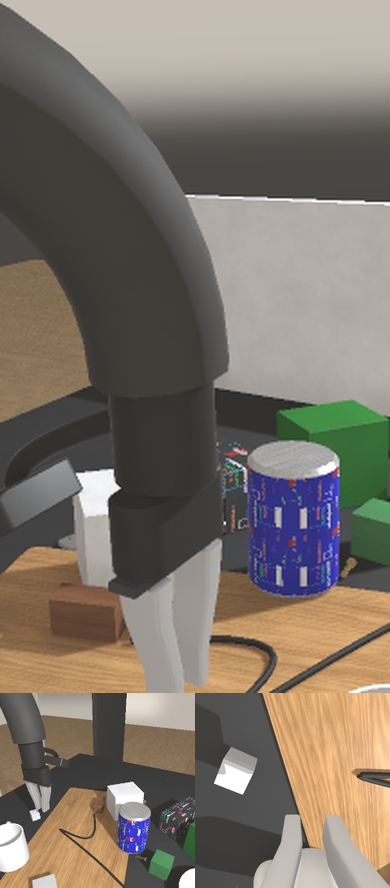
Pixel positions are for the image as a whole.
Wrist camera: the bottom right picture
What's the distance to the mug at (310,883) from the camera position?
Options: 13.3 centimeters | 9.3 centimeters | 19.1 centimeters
19.1 centimeters
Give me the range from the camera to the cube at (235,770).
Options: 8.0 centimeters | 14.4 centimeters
14.4 centimeters
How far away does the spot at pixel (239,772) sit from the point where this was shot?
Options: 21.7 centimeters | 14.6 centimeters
14.6 centimeters
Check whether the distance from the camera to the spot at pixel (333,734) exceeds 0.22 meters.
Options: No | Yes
No
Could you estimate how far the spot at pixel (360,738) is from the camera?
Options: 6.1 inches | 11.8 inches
6.1 inches
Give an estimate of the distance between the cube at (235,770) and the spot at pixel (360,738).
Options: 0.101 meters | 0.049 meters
0.101 meters
